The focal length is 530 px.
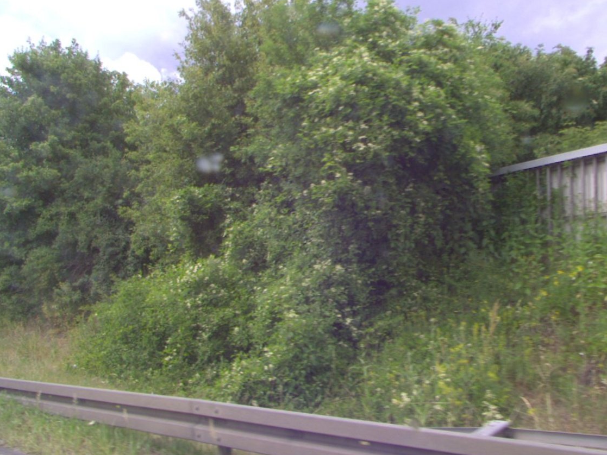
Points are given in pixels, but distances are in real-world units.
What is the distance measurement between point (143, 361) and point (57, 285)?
7.44 meters

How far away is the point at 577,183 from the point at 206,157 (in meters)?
6.97

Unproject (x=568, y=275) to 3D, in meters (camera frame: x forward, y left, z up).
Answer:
(6.89, -3.55, -0.61)

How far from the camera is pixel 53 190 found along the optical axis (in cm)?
1661

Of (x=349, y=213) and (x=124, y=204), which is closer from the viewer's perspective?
(x=349, y=213)

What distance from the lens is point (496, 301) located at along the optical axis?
705cm

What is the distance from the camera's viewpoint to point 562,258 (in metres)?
7.66

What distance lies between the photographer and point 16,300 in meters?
16.6

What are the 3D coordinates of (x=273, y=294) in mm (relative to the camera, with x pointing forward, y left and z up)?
(8399, 469, -1022)

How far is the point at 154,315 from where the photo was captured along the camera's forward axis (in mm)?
9214

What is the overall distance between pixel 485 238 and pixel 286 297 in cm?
366

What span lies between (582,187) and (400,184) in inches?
103

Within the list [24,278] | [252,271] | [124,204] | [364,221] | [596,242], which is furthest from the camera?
[24,278]

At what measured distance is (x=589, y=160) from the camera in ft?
24.3

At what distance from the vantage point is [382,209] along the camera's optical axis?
7331 millimetres

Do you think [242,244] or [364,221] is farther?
[242,244]

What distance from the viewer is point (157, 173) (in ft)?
49.6

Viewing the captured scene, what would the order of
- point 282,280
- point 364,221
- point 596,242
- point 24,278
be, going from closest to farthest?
point 596,242 → point 364,221 → point 282,280 → point 24,278

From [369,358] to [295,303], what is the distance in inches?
53.5

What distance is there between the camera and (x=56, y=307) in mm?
14226

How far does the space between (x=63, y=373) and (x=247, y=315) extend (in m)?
3.63

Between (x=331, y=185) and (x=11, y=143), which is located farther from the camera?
(x=11, y=143)

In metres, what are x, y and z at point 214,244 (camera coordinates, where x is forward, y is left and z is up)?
(11.66, 1.91, -0.35)
